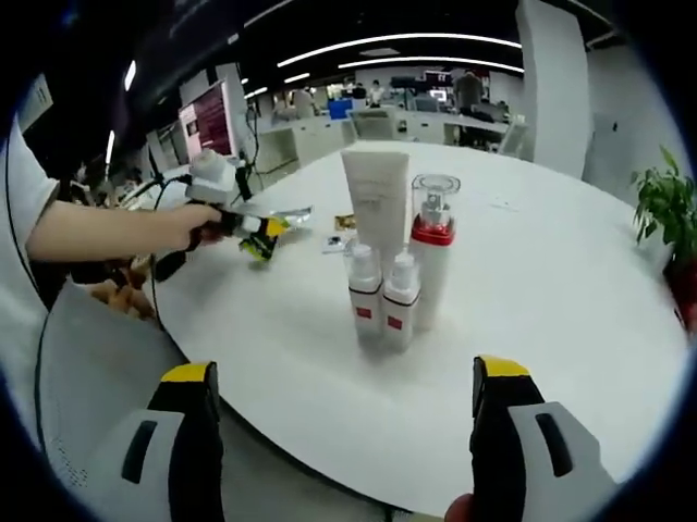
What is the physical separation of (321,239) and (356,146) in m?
0.822

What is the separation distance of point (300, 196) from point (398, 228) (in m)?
0.470

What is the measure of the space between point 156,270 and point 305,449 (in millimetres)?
509

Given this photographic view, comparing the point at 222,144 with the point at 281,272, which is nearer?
the point at 281,272

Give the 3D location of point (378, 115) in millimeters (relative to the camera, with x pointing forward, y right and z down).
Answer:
(1730, 300, -1294)

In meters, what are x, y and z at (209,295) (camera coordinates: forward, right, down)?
(0.356, -0.238, 0.059)

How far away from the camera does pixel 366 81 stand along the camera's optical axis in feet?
14.074

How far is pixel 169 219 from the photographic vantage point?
0.252 meters

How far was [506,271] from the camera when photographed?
29.8 cm

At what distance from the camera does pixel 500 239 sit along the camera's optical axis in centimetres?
35.8

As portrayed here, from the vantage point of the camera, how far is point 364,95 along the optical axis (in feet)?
14.733

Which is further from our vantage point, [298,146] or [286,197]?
[298,146]

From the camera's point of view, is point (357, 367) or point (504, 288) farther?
point (504, 288)

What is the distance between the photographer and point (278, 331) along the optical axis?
284 millimetres

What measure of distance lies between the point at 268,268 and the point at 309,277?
88 mm

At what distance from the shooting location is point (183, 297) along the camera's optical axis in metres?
0.360

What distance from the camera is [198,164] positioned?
10.73 inches
